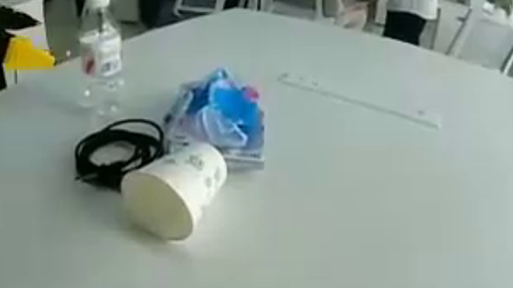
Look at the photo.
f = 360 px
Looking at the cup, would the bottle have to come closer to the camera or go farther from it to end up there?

closer

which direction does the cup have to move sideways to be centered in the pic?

right

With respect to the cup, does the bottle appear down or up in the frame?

up

